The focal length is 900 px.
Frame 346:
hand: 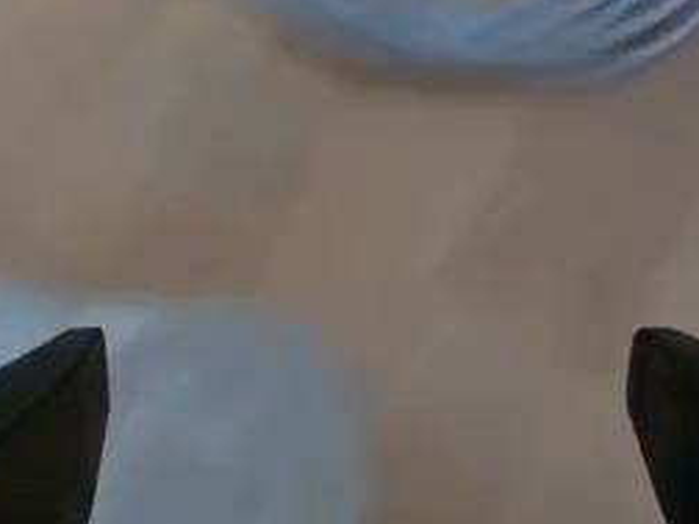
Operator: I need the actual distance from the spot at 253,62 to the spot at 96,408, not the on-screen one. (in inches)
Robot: A straight line from the spot at 253,62 to the spot at 96,408 would be 5.3 in long.
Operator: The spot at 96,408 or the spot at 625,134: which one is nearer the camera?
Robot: The spot at 96,408 and the spot at 625,134 differ in depth, and the closer of them is the spot at 96,408.
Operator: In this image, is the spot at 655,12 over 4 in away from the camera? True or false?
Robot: true
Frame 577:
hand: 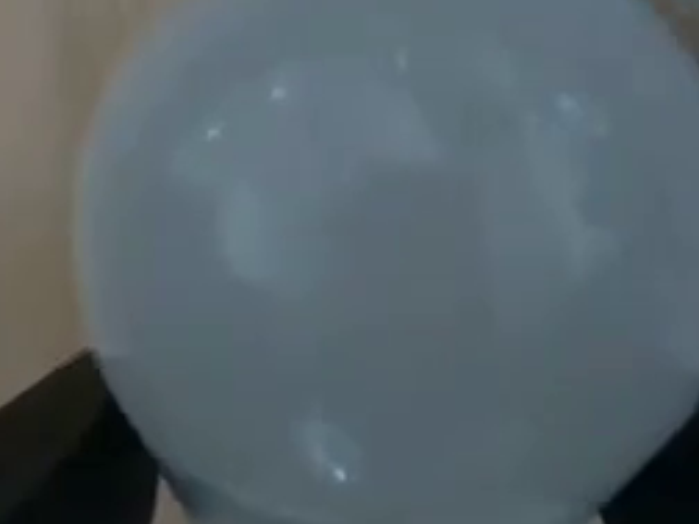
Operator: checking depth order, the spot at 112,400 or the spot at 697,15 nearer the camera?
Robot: Between the spot at 112,400 and the spot at 697,15, the one that comes first in depth is the spot at 112,400.
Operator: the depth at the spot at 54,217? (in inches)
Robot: In camera coordinates, the spot at 54,217 has a depth of 5.1 in.
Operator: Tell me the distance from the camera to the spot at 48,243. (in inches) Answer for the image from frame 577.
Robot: The spot at 48,243 appears at a camera distance of 5.1 in.
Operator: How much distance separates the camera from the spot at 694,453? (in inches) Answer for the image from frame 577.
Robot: Measured from the camera, the spot at 694,453 is 3.3 in away.
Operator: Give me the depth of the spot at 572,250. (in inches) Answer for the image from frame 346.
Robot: The spot at 572,250 is at a depth of 8.5 in.
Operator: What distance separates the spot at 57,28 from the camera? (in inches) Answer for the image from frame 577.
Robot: The estimated depth of the spot at 57,28 from the camera is 4.9 in.
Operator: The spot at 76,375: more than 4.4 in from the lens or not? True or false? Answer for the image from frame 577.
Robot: false
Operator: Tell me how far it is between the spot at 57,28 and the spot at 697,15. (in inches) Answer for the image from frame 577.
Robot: The spot at 57,28 and the spot at 697,15 are 3.4 in apart.
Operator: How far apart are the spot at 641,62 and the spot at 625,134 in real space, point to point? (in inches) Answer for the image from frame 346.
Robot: The distance separating the spot at 641,62 and the spot at 625,134 is roughly 0.7 in.
